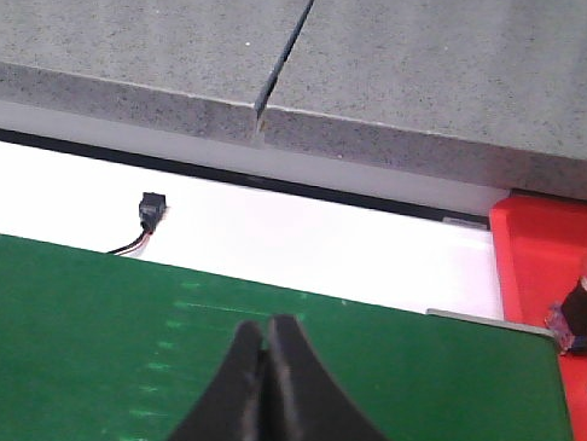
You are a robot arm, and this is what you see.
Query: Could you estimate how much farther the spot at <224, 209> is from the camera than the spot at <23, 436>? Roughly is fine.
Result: 24 cm
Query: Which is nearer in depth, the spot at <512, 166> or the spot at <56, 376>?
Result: The spot at <56, 376>
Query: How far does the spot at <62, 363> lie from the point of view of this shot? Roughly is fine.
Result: 32 cm
